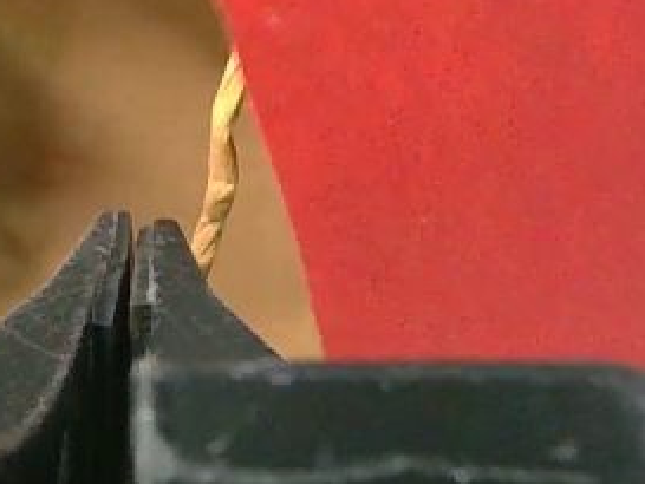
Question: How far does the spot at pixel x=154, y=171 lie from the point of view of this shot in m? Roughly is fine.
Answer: 0.35m.

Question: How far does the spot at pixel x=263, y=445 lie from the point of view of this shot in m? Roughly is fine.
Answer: 0.04m.

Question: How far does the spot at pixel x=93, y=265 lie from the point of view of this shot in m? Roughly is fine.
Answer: 0.12m.

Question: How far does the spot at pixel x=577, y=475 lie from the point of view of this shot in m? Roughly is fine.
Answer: 0.04m.

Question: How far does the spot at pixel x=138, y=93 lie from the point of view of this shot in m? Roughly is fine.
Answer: 0.34m.

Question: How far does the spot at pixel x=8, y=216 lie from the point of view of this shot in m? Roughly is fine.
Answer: 0.33m.

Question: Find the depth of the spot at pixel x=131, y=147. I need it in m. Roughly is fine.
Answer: 0.35m.

